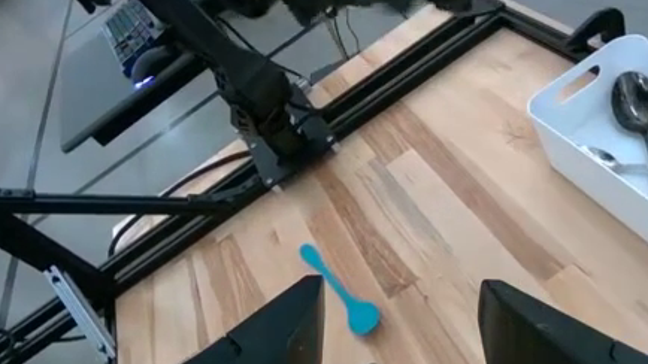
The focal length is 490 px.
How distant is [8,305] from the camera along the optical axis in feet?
8.157

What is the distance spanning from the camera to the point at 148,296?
724 millimetres

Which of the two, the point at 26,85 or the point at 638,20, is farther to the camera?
the point at 26,85

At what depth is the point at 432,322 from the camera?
1.553 feet

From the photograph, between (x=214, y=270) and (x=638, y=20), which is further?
(x=638, y=20)

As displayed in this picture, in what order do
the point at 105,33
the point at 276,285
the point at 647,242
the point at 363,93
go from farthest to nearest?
1. the point at 105,33
2. the point at 363,93
3. the point at 276,285
4. the point at 647,242

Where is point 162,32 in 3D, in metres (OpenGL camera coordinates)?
(-0.353, 0.327, -1.116)

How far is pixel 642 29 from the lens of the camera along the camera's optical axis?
71.15 inches

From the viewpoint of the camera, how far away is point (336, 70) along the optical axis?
2.845 ft

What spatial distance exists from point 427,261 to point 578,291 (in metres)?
0.157

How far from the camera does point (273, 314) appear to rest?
84mm

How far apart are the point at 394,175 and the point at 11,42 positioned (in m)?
5.988

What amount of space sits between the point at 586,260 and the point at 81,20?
5.367 m

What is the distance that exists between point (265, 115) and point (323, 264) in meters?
0.225

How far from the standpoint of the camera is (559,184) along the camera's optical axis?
507mm

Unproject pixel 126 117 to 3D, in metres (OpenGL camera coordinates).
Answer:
(-0.426, 0.139, -1.095)

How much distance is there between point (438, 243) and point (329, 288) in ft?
0.454

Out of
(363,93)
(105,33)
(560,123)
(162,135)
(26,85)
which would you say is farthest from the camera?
(26,85)

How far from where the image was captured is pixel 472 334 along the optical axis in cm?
44.5

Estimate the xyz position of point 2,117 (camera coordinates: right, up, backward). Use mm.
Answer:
(-2621, 521, -4187)

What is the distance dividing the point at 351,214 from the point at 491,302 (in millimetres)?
538

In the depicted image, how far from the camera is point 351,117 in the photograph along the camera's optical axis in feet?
2.436

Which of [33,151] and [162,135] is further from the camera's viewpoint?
[33,151]
